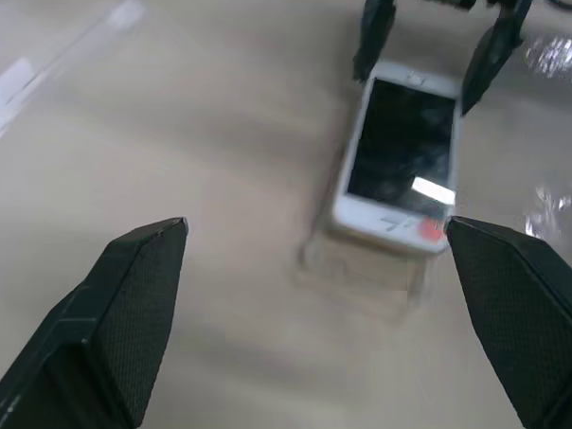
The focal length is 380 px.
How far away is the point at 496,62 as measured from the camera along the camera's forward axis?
209 mm

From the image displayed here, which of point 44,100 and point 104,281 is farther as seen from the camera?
point 44,100

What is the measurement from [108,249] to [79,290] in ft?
0.038

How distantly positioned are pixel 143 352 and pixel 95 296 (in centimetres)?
1.7

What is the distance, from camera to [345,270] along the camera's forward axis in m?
0.171

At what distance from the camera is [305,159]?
20.3 centimetres

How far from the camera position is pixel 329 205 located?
188mm

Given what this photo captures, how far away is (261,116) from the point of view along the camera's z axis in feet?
0.715

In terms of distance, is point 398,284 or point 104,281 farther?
point 398,284

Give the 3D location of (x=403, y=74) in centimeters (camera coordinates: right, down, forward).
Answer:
(7.4, -8.8, 23.3)

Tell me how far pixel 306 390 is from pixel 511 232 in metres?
0.095

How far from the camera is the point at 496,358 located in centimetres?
7.7

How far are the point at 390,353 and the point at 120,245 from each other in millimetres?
118

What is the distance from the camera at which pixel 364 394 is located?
0.141 m

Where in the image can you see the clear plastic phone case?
[362,271]

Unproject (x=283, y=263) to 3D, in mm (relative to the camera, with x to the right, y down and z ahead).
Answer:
(-1, 22, 170)

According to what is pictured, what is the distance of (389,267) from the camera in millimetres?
172

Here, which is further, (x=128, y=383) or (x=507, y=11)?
(x=507, y=11)
